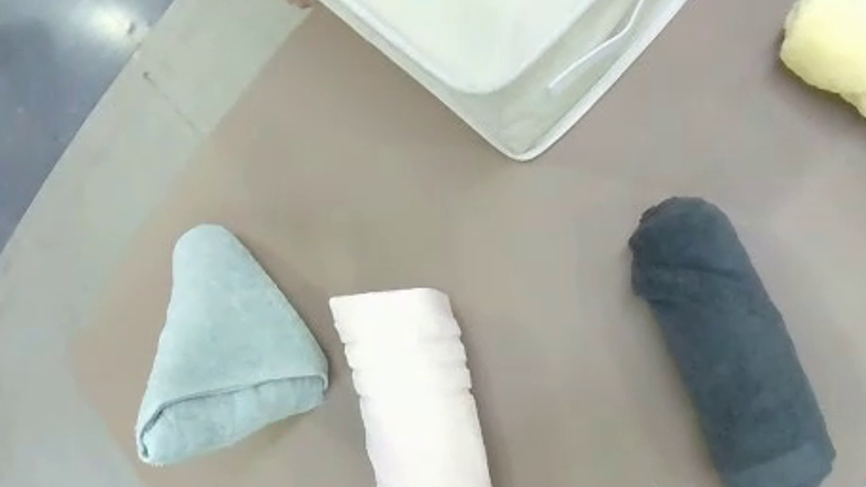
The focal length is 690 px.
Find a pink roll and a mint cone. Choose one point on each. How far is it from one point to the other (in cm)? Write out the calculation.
Pink roll: pixel (419, 438), depth ≈ 45.9 cm
Mint cone: pixel (226, 345), depth ≈ 46.1 cm
Offset across the image ≈ 14.6 cm
Depth offset = 46.1 - 45.9 = 0.2 cm
Distance = sqrt(offset across the image^2 + depth offset^2) = sqrt(14.6^2 + 0.2^2) = 14.6 cm
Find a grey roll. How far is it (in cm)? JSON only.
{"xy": [728, 345], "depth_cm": 38.3}
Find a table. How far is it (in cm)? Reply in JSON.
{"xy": [531, 245], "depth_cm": 49.7}
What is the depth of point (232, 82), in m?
1.62
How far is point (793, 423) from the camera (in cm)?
36.6
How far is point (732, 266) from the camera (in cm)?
38.5
